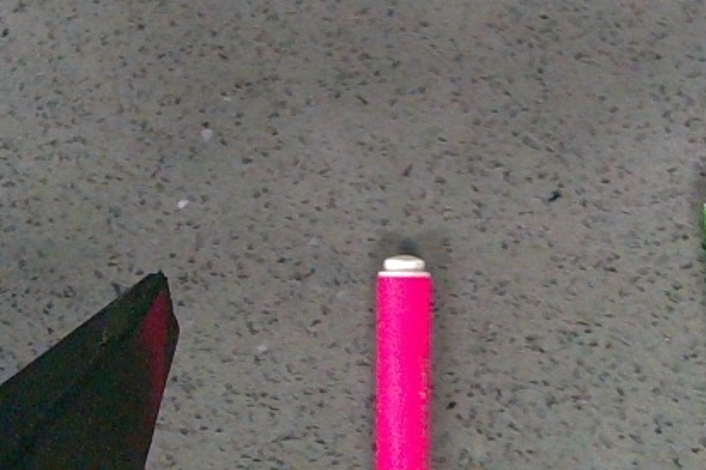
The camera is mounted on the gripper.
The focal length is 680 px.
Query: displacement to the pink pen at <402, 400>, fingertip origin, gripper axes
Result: 0.3 centimetres left, 8.8 centimetres down and 5.4 centimetres forward from the fingertips.
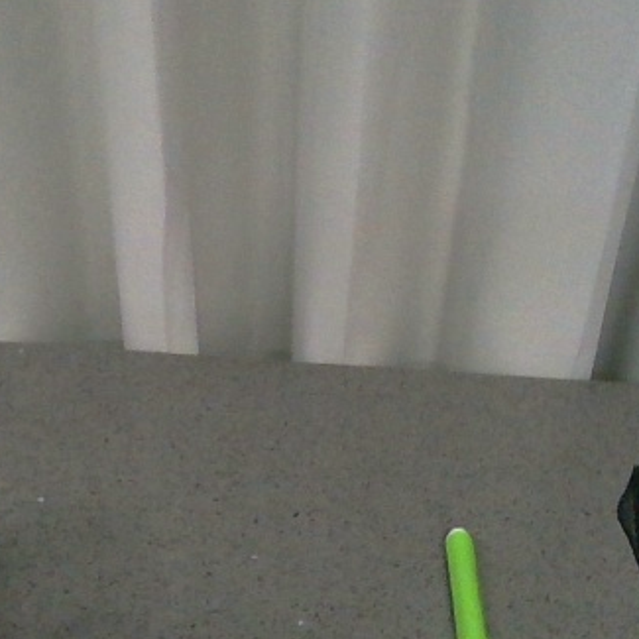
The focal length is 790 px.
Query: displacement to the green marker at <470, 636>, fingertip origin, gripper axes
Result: 11.7 centimetres right, 27.9 centimetres down and 18.5 centimetres forward from the fingertips.
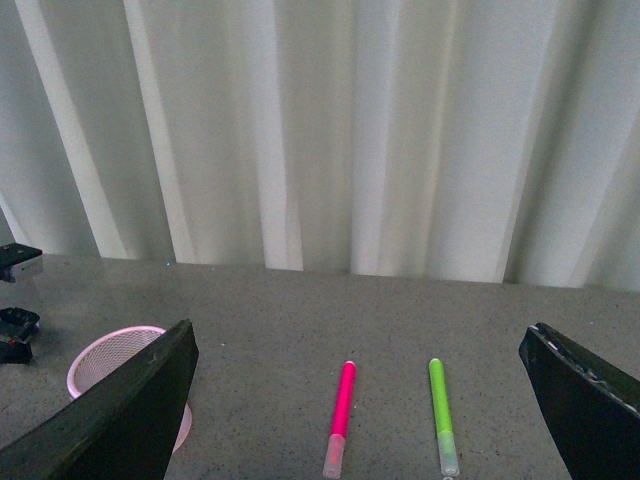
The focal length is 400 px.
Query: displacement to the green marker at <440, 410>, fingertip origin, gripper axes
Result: 11.5 centimetres right, 28.1 centimetres down and 19.1 centimetres forward from the fingertips.
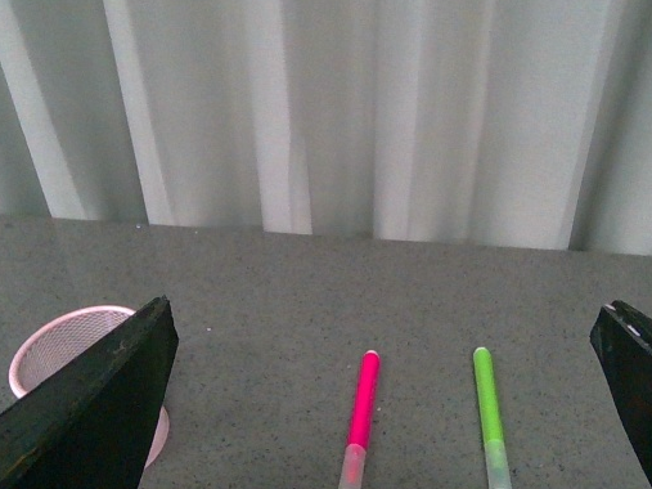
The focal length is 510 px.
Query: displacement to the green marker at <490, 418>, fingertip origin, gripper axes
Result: 11.5 centimetres right, 28.2 centimetres down and 18.7 centimetres forward from the fingertips.
